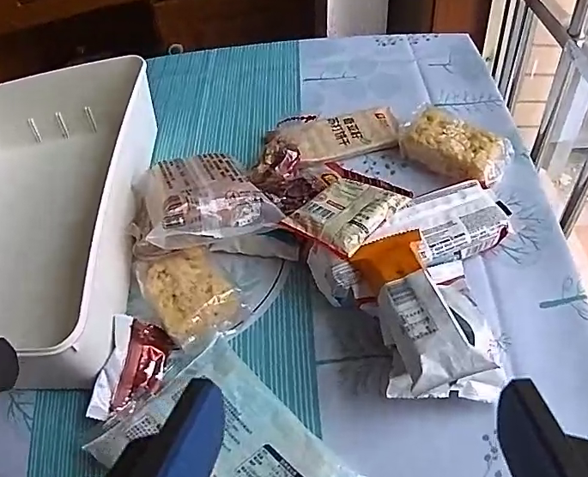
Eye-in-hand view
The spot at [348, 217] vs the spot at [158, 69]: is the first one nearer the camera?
Yes.

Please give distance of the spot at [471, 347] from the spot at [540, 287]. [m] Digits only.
0.138

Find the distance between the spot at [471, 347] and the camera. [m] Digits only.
0.296

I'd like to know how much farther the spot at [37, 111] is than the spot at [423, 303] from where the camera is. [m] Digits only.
0.207

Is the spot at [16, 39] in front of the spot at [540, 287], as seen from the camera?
No.

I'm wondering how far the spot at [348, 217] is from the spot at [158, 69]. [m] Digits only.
0.375

